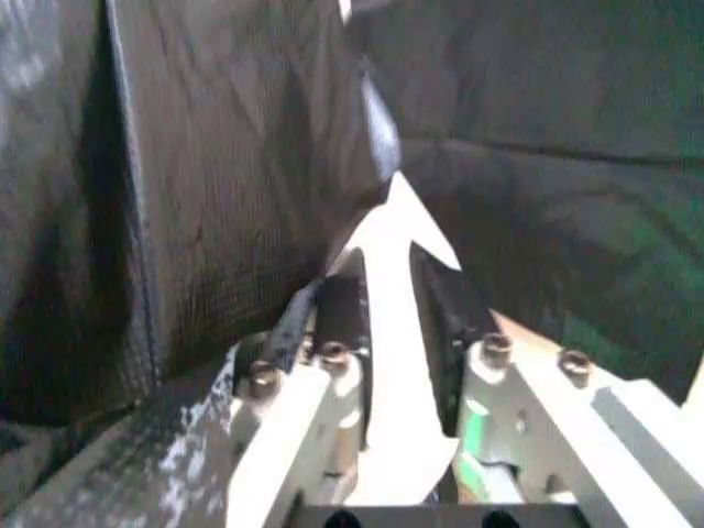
The range from the camera to the surface at [451, 212] is 344 mm.
Checking the surface at [458, 235] against the surface at [618, 356], the farther from the camera turns out to be the surface at [458, 235].
Out of the surface at [583, 332] and the surface at [393, 53], the one further from the camera is the surface at [393, 53].
From the viewpoint of this photo, the surface at [563, 284] is 278 mm away.
